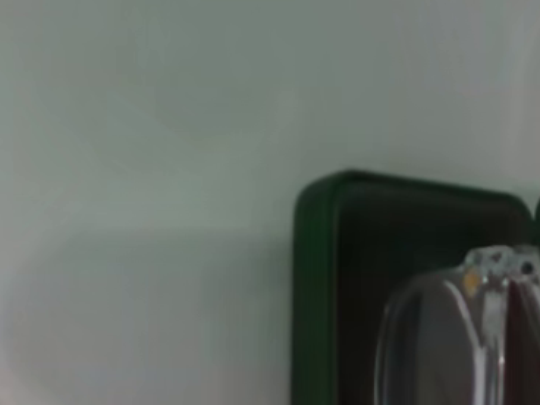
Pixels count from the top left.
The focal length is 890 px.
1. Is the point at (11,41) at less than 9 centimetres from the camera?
no
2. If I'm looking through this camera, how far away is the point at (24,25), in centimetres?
It's about 20.3 centimetres away.
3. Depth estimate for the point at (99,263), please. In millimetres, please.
Somewhere near 207 millimetres.
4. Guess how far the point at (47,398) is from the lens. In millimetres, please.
Approximately 196 millimetres.
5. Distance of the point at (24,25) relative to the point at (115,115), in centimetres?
The distance is about 3.0 centimetres.
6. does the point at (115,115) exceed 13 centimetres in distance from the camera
yes
